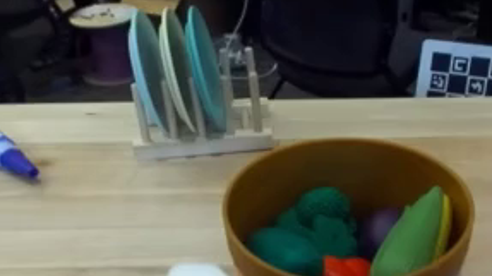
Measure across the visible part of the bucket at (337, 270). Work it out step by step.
Physical span ≈ 11.1 cm
Edge pixels: (237, 270), (458, 270)
Span in pixels = 458 - 237 = 221 px
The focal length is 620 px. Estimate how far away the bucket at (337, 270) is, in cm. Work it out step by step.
Distance from the camera = focal length × physical span / span in pixels = 620 × 11.1 / 221 = 31.1 cm
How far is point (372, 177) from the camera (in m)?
0.408
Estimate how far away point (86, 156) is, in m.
0.583
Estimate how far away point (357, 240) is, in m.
0.402
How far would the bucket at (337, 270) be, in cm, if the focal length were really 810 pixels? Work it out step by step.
Distance from the camera = focal length × physical span / span in pixels = 810 × 11.1 / 221 = 40.7 cm
